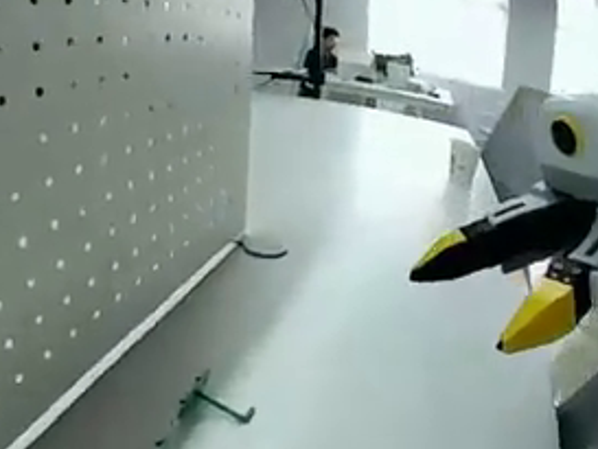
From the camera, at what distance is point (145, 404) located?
28.3 centimetres

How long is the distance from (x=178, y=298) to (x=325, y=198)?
1.219 ft

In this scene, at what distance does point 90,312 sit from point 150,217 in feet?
0.290

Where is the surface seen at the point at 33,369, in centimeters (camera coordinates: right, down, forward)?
(-15.6, 8.2, 23.3)

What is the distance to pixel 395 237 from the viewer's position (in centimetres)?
61.7

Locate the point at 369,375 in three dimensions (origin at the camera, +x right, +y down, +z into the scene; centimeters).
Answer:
(5.8, 11.4, 34.7)

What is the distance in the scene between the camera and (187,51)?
0.348 m

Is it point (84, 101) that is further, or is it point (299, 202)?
point (299, 202)

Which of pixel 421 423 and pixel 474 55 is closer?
pixel 421 423

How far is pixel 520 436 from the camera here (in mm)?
304

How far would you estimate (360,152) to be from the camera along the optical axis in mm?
1077

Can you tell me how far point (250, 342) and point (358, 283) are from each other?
0.160 m

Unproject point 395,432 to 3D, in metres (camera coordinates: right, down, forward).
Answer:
(0.072, 0.137, 0.294)

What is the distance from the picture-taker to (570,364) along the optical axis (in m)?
0.380

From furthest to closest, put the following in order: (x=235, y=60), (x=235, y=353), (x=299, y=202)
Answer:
(x=299, y=202), (x=235, y=60), (x=235, y=353)

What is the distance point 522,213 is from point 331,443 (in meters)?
0.202

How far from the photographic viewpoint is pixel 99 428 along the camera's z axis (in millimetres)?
255

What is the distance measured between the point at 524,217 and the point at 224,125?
0.280 meters

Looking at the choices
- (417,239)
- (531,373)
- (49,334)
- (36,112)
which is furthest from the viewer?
(417,239)

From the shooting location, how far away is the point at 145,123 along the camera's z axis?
31.0 centimetres

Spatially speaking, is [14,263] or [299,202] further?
[299,202]

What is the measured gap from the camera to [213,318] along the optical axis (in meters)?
0.388

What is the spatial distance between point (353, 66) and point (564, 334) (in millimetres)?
4068
